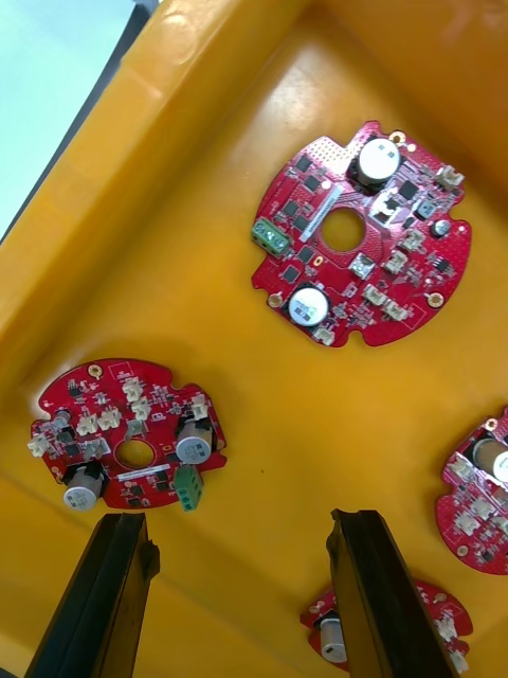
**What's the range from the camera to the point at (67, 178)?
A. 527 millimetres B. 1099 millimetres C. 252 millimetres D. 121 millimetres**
D.

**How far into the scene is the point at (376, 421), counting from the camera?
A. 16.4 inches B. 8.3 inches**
B.

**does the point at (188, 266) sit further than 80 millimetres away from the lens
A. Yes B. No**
A.

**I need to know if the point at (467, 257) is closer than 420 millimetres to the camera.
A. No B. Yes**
B.

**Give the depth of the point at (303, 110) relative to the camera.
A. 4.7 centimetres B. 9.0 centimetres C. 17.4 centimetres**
C.

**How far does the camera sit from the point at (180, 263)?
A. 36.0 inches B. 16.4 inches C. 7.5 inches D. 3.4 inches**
C.

